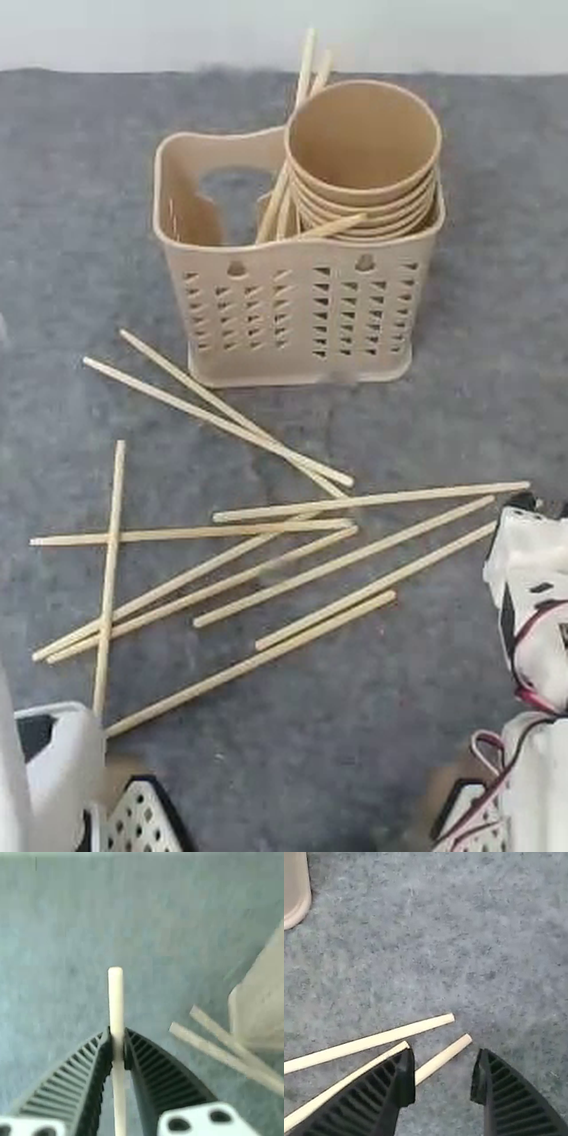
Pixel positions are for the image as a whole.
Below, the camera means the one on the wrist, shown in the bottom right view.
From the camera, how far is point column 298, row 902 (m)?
Estimated at 0.21m.
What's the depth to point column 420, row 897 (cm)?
Approximately 20cm.
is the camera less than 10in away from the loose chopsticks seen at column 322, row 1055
Yes
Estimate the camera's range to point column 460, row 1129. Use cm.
15cm from the camera.
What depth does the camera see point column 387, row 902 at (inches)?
Estimated at 8in.
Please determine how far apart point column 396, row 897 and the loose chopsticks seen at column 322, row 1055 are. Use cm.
Somewhere around 9cm.
